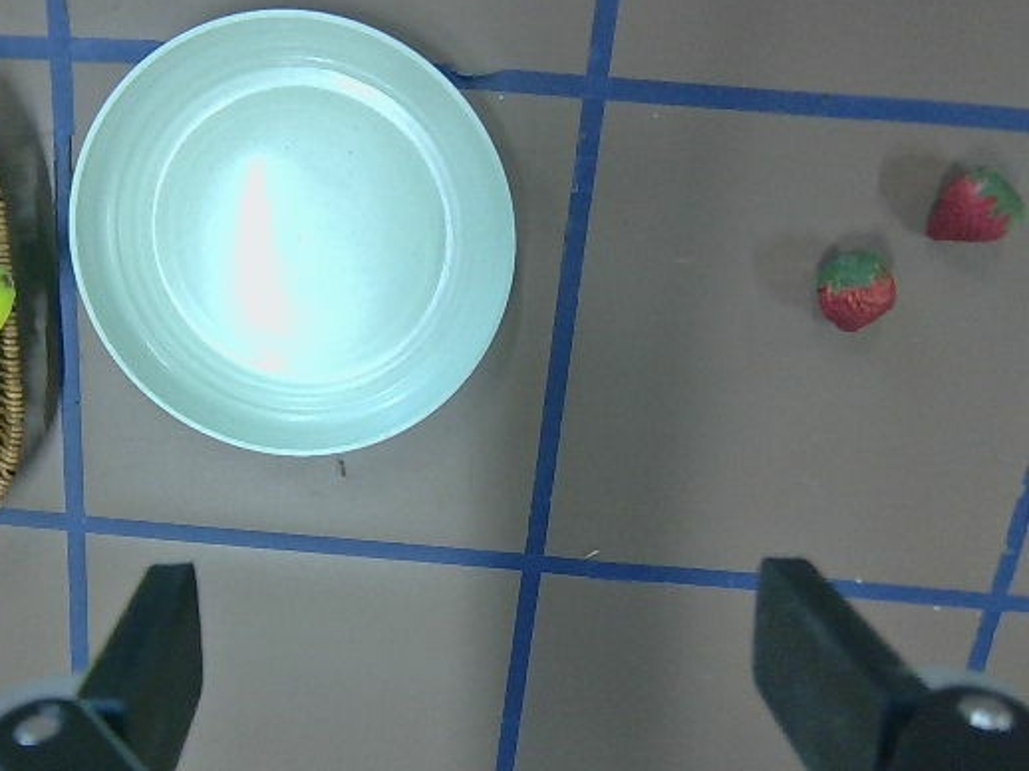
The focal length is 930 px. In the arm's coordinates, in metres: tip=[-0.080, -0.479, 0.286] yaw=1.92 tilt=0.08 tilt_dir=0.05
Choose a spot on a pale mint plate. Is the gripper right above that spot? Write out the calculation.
Pale mint plate: pixel (294, 243)
Going straight down, the gripper lands at: (460, 273)
Offset right in the picture ≈ -0.076 m
Offset up in the picture ≈ 0.014 m
Picture right, in the arm's axes = (cos(yaw), sin(yaw)) = (cos(1.92), sin(1.92)) = (-0.342, 0.940)
Picture up, in the arm's axes = (-sin(yaw), cos(yaw)) = (-0.940, -0.342)
Move = offset right · picture right + offset up · picture up = -0.076 · (-0.342, 0.940) + 0.014 · (-0.940, -0.342) = (0.013, -0.076) m
New position = tip + move = (-0.080, -0.479) + (0.013, -0.076) = (-0.067, -0.555) m
Length of the move = √(0.013² + (-0.076)²) = 0.077 m
Lined up (within 0.02 m)? 0.077 ≥ 0.02, so no
